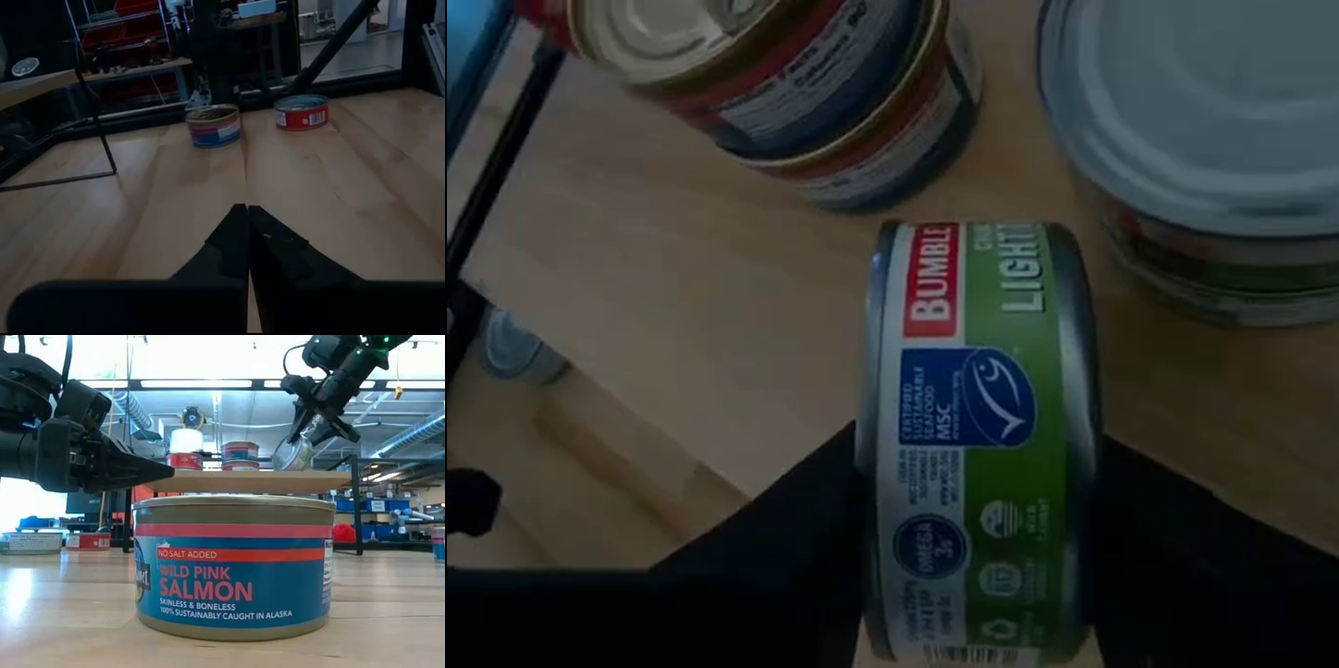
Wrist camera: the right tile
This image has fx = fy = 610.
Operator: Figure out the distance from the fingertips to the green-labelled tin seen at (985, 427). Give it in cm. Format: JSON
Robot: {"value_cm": 3.4}
